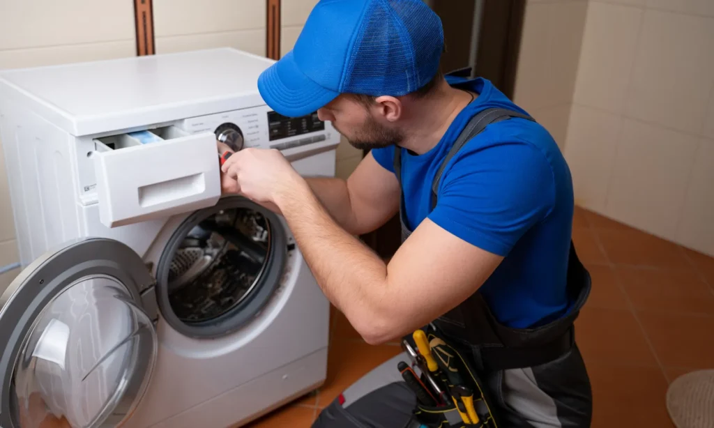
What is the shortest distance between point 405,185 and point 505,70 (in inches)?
61.0

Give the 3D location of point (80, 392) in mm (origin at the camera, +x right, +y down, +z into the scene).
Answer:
(-536, 347, 1319)

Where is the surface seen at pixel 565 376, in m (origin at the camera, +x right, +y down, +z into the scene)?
(0.41, 0.32, 1.34)

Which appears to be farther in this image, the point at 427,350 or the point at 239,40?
the point at 239,40

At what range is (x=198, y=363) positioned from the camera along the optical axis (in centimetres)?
165

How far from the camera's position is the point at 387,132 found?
4.08ft

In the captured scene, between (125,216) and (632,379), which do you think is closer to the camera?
(125,216)

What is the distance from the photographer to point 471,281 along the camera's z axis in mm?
1109

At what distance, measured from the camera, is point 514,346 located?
1314 mm

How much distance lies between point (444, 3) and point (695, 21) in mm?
1111

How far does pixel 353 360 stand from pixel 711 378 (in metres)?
1.16

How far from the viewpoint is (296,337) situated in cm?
187

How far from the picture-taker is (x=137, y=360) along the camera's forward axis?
1.45 metres

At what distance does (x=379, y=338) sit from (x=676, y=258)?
2188mm

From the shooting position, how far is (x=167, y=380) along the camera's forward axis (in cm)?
161

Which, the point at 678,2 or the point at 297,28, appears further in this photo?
the point at 678,2

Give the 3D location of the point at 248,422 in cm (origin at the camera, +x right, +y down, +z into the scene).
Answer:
(-31, 59, 192)

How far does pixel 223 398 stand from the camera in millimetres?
1770

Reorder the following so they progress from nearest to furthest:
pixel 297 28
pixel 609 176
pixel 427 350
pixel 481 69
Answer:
1. pixel 427 350
2. pixel 297 28
3. pixel 481 69
4. pixel 609 176

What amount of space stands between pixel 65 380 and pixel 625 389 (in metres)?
1.67

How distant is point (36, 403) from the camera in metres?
1.21

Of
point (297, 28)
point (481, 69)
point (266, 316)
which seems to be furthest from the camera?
point (481, 69)

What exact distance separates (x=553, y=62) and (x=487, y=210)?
216cm
